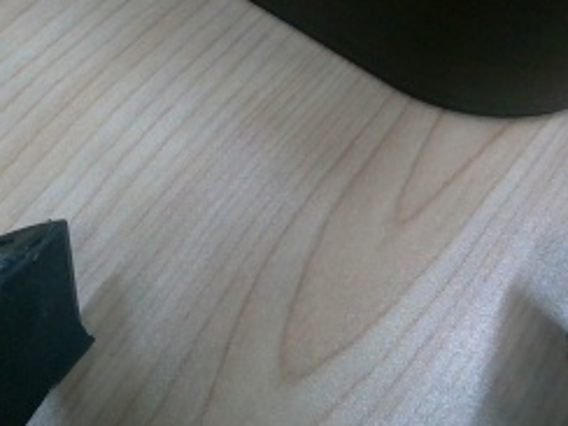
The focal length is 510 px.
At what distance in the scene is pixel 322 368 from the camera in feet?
0.302

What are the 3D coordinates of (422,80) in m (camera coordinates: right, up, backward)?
(0.031, 0.029, -0.113)

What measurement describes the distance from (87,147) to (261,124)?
0.039 metres

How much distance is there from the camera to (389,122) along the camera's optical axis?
11.6cm

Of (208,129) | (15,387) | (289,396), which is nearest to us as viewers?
(15,387)

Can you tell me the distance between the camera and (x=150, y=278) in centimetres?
9.9

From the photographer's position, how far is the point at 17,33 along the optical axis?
127 mm

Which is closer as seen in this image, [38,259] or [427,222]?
[38,259]

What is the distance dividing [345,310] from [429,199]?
0.031m

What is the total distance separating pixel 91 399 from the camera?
0.089m

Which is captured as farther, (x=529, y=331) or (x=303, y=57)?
(x=303, y=57)

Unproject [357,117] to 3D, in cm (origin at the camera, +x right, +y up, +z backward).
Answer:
(1.7, 2.2, -11.7)

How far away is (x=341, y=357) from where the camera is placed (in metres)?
0.093

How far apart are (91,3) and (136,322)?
0.286ft

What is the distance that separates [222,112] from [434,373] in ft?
0.235

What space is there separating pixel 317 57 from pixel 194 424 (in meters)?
0.087

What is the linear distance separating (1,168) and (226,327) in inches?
2.43

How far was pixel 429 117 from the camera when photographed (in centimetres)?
11.7

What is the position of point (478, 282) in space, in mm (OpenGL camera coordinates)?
(38, -14, -100)

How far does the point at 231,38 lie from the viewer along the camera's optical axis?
0.127 m

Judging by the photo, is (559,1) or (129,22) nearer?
(559,1)

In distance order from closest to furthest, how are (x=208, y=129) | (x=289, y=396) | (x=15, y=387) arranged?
(x=15, y=387), (x=289, y=396), (x=208, y=129)

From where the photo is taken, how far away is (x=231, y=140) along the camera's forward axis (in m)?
0.114
